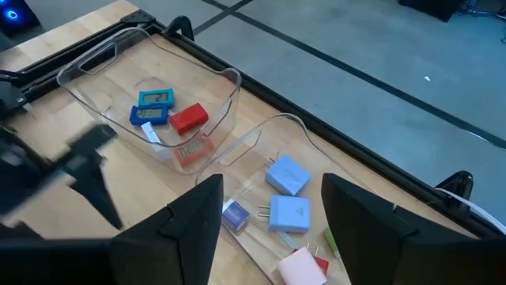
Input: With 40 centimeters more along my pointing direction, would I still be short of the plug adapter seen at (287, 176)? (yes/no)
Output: no
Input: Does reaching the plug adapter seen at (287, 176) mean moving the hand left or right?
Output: For the plug adapter seen at (287, 176), it's right.
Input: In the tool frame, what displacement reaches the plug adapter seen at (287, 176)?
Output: Shift 4.3 centimeters to the right, 13.3 centimeters down and 25.2 centimeters forward.
